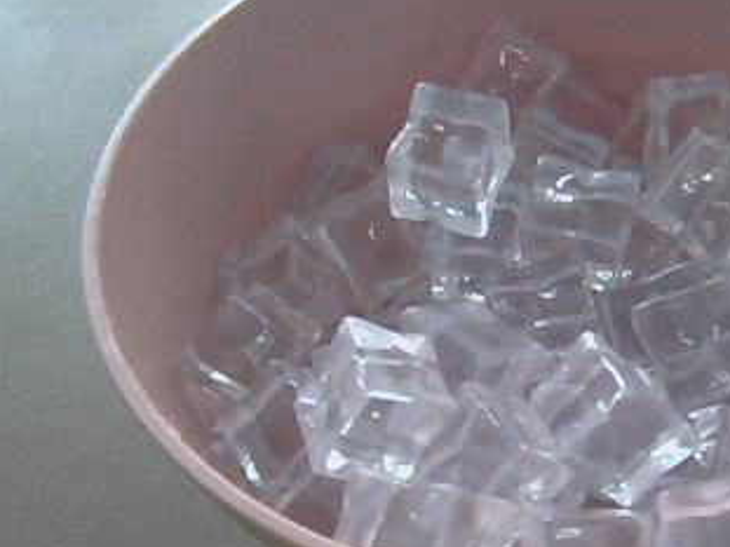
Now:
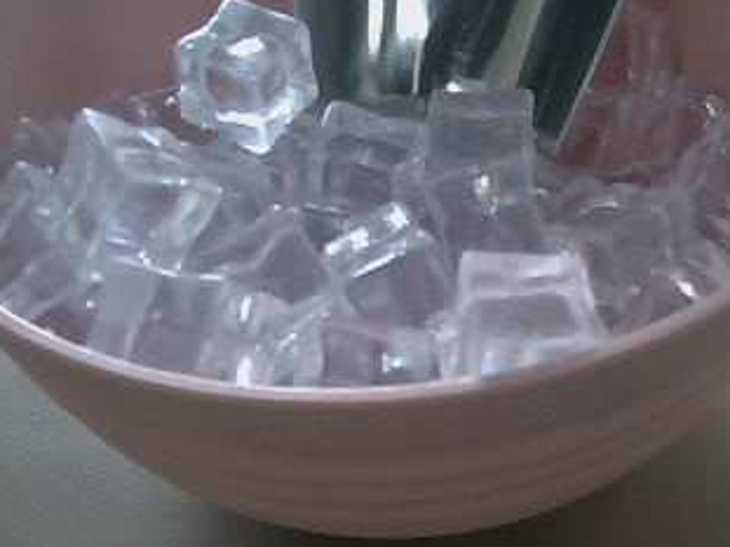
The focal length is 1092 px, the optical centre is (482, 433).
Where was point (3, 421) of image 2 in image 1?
[168, 533]
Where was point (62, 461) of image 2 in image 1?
out of view
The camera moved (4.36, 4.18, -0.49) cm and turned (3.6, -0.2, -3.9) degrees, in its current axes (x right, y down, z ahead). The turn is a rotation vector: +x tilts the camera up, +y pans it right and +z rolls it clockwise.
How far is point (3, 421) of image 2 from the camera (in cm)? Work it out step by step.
Match in image 1: (168, 533)
Lens distortion: small
Without the rotation = (168, 533) rotated by (-3.6, 0.2, 3.9) degrees = (161, 581)
Disparity in y = 581 - 421 = 160 px
Pixels from centre = 581 - 433 = 148 px
Depth = (focal length * move down - pixels from centre * move ahead) / disparity = (1092 * 4.18 - 148 * (-0.49)) / 160 = (4564.56 - (-72.52)) / 160 = 4637.08 / 160 = 29.0 cm
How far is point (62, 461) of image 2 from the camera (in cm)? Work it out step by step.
Match in image 1: out of view, so can't triangulate
Depth by eye: about 28.2 cm
